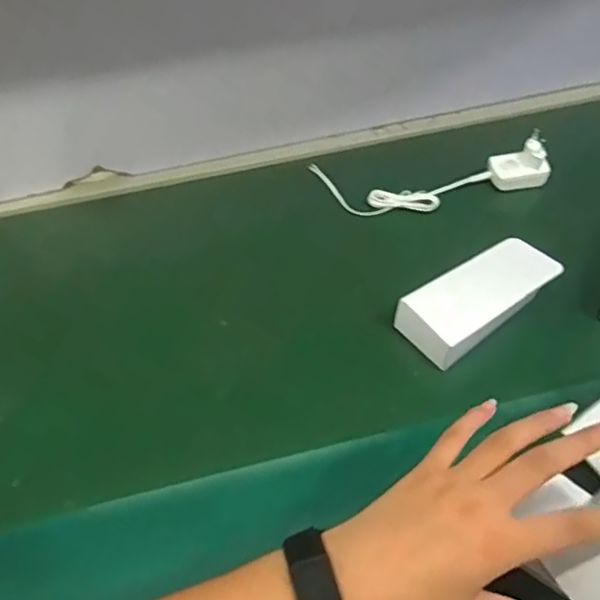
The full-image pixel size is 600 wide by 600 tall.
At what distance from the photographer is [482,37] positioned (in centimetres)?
78.4

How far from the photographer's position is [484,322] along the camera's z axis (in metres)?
0.505

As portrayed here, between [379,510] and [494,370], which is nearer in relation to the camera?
[379,510]

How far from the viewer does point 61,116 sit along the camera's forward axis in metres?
0.699

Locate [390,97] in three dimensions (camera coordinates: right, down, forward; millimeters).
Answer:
(123, -276, 794)

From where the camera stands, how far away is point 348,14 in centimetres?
75.6

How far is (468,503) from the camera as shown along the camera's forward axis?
30.4 centimetres

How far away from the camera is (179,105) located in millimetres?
754

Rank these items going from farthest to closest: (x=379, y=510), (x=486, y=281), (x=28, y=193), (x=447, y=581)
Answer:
1. (x=28, y=193)
2. (x=486, y=281)
3. (x=379, y=510)
4. (x=447, y=581)

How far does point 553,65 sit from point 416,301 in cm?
51.0

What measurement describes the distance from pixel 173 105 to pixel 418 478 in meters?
0.596

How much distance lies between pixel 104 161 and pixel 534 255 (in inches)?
21.30

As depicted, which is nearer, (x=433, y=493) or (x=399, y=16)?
(x=433, y=493)

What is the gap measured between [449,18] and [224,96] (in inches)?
12.38

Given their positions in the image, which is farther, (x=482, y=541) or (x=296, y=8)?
(x=296, y=8)

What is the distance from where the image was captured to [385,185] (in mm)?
679

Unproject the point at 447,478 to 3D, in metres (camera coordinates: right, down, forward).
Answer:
(0.081, 0.097, 0.319)

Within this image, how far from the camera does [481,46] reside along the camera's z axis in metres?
0.788

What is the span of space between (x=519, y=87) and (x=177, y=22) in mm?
469

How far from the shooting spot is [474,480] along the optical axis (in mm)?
312

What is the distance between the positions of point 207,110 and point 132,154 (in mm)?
115

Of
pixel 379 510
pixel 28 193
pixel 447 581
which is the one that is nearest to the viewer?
pixel 447 581

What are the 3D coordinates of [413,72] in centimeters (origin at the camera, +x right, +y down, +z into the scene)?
(15.4, -30.8, 78.9)
